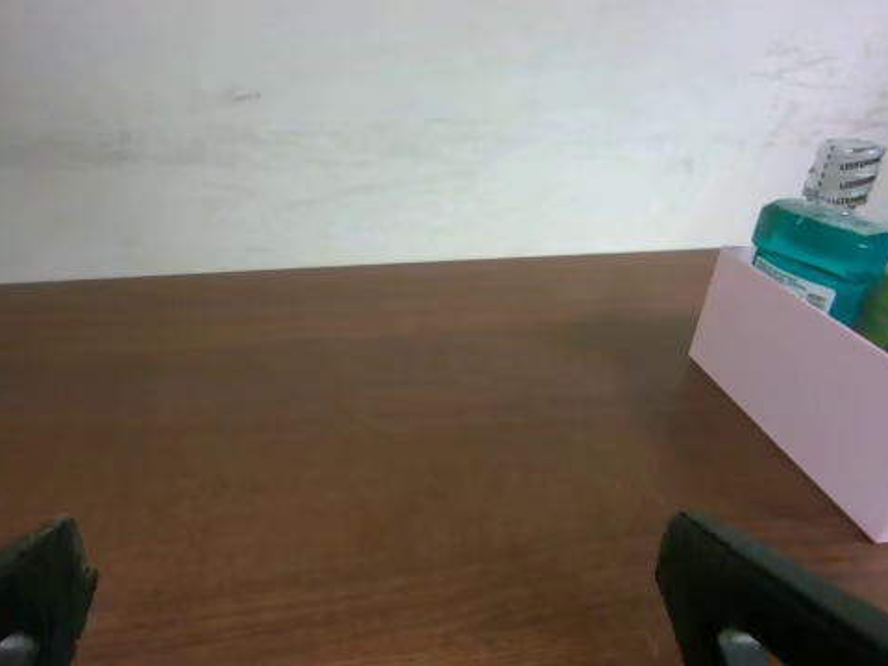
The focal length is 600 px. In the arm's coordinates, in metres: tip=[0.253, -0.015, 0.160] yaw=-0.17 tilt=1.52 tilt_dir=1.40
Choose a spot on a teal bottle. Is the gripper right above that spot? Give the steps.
Teal bottle: at (826, 250)
Going straight down, the gripper lands: below the picture
Gap right in the picture ≈ 0.266 m
Gap up in the picture ≈ 0.267 m
Picture right, in the arm's axes = (cos(yaw), sin(yaw)) = (cos(-0.17), sin(-0.17)) = (0.986, -0.169)
Picture up, in the arm's axes = (-sin(yaw), cos(yaw)) = (0.169, 0.986)
Move = gap right · picture right + gap up · picture up = 0.266 · (0.986, -0.169) + 0.267 · (0.169, 0.986) = (0.307, 0.218) m
Target = tip + move = (0.253, -0.015) + (0.307, 0.218) = (0.560, 0.203) m
Distance to move = √(0.307² + 0.218²) = 0.377 m
Lined up (within 0.02 m)? 0.377 ≥ 0.02, so no
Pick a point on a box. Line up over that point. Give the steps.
Box: at (870, 426)
Going straight down, the gripper lands: below the picture
Gap right in the picture ≈ 0.260 m
Gap up in the picture ≈ 0.184 m
Picture right, in the arm's axes = (cos(yaw), sin(yaw)) = (cos(-0.17), sin(-0.17)) = (0.986, -0.169)
Picture up, in the arm's axes = (-sin(yaw), cos(yaw)) = (0.169, 0.986)
Move = gap right · picture right + gap up · picture up = 0.260 · (0.986, -0.169) + 0.184 · (0.169, 0.986) = (0.287, 0.137) m
Target = tip + move = (0.253, -0.015) + (0.287, 0.137) = (0.540, 0.122) m
Distance to move = √(0.287² + 0.137²) = 0.318 m
Already lined up (within 0.02 m)? 0.318 ≥ 0.02, so no
